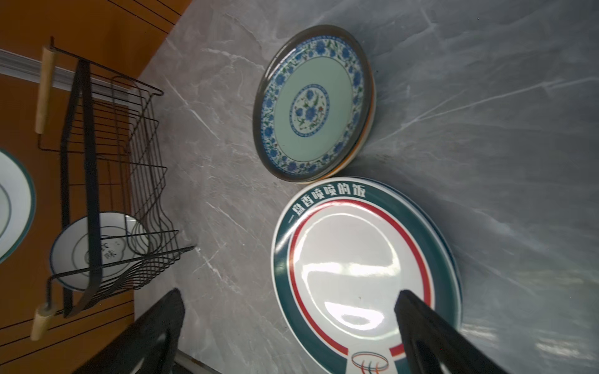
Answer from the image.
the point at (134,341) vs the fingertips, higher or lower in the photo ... lower
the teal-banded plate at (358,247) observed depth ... 0.198 metres
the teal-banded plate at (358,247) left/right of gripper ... right
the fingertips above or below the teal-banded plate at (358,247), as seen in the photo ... below
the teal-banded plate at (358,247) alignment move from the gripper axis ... 0.065 metres right and 0.054 metres down
